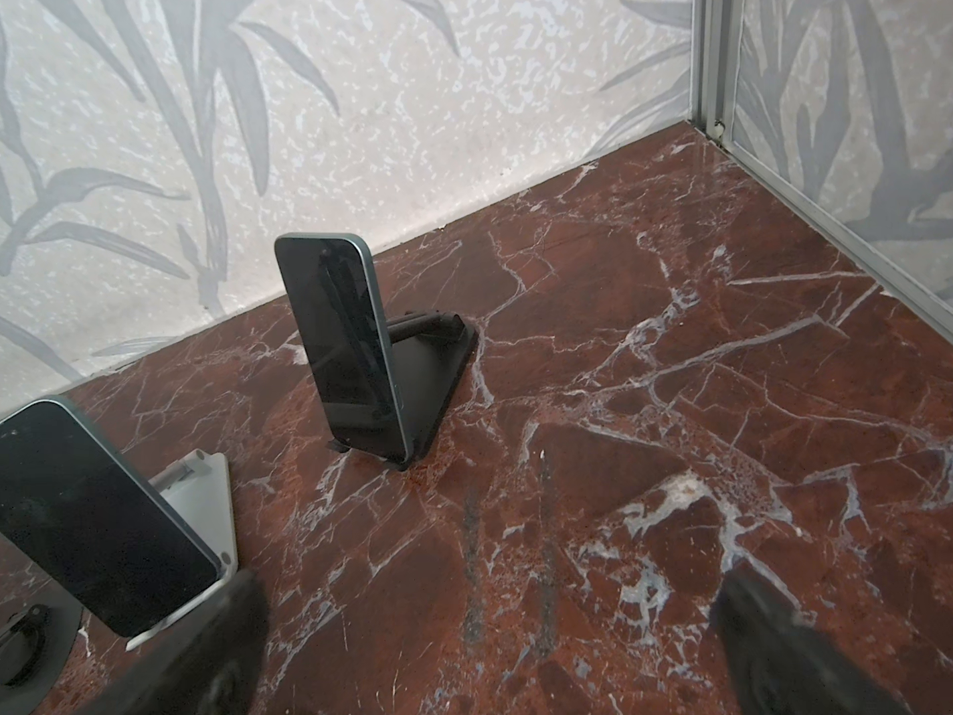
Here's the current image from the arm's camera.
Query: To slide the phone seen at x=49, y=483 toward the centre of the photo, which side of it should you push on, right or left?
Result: Left
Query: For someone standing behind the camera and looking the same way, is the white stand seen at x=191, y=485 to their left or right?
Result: Left
